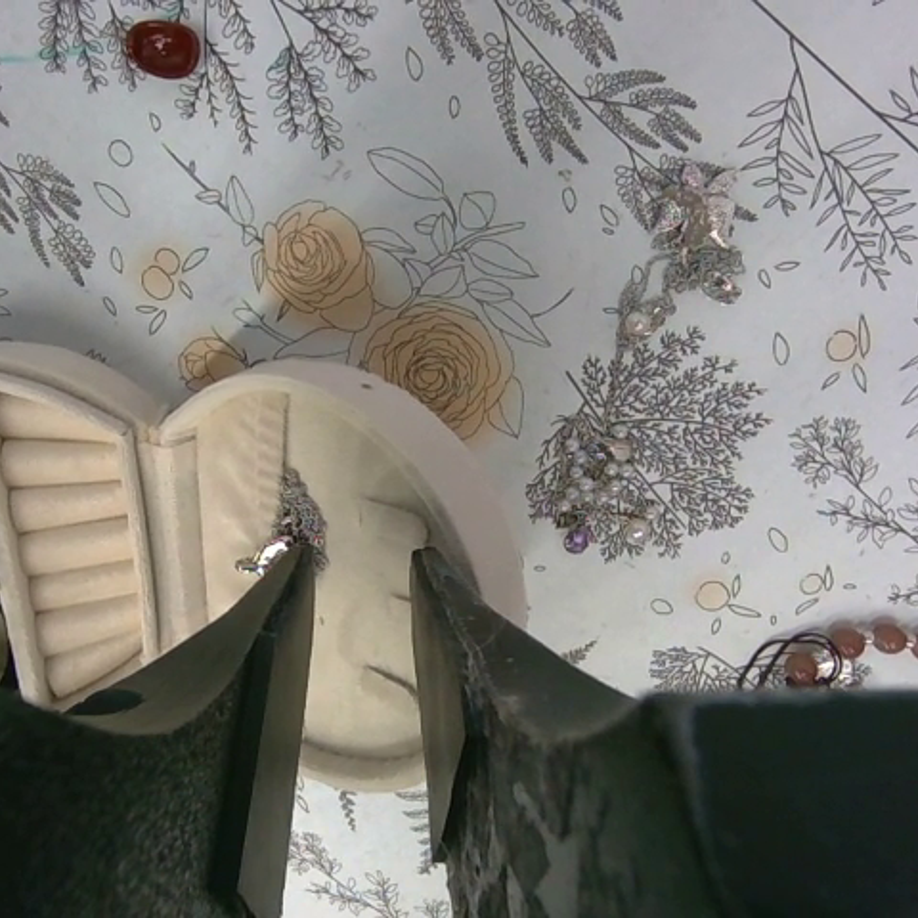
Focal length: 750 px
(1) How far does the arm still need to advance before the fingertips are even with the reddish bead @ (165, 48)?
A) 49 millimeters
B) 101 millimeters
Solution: B
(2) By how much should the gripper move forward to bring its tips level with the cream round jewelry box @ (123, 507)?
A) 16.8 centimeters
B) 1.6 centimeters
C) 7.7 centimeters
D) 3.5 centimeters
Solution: D
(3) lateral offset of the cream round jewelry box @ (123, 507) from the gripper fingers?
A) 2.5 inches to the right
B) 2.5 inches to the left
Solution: B
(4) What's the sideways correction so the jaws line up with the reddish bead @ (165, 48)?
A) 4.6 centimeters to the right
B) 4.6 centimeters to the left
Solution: B
